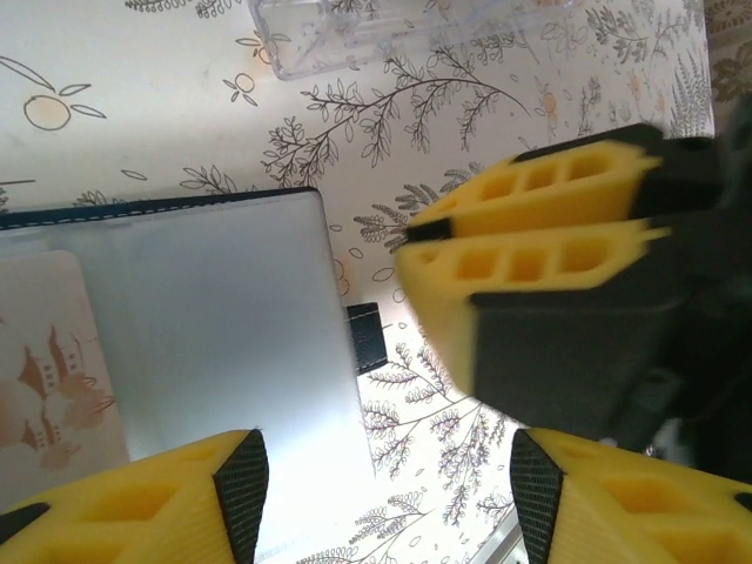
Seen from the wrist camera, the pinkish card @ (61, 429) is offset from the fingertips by 2.7 in left.
